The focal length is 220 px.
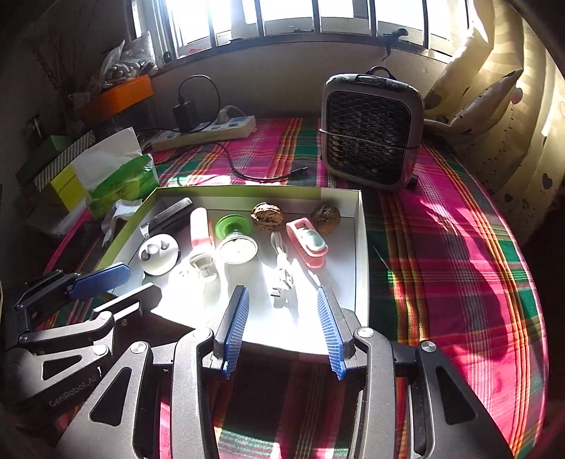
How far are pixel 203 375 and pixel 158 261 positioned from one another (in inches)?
6.14

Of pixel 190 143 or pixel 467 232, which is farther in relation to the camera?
pixel 190 143

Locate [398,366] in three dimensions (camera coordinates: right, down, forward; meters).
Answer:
(0.045, 0.050, 0.064)

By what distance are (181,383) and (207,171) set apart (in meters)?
0.32

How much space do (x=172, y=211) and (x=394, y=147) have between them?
0.24 meters

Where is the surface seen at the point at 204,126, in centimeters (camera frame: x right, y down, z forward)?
(-17.0, -24.7, 42.2)

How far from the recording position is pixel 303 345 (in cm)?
13.9

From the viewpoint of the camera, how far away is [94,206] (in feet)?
0.82

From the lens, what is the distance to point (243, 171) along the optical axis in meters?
0.30

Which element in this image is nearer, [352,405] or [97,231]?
[352,405]

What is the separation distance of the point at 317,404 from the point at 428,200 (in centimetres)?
25.4

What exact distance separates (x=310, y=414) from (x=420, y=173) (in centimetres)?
32.8

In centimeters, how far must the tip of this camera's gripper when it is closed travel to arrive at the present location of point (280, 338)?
3.9

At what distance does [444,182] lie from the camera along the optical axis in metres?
0.25

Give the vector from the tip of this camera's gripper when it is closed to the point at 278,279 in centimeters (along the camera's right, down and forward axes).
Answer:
(-0.3, -0.2, 4.7)

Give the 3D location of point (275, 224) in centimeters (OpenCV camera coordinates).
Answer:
(-0.4, -1.2, 19.9)

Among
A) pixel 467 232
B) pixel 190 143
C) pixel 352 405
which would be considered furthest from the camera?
pixel 190 143

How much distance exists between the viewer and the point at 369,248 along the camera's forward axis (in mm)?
191

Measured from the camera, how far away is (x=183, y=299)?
0.562 feet

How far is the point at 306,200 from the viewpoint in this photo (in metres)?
0.21

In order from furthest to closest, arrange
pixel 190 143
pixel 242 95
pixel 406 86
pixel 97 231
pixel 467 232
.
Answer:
pixel 242 95 > pixel 190 143 > pixel 97 231 > pixel 467 232 > pixel 406 86

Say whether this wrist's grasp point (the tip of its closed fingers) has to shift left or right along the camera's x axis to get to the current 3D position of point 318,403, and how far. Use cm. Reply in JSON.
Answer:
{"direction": "right", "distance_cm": 2.4}

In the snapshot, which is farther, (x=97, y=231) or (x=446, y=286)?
(x=97, y=231)

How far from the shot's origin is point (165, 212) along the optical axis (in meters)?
0.21

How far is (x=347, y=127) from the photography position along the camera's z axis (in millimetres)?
207

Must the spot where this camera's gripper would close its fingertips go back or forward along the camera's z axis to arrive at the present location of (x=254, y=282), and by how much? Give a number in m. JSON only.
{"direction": "forward", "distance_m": 0.049}

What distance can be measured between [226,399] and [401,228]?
220 mm
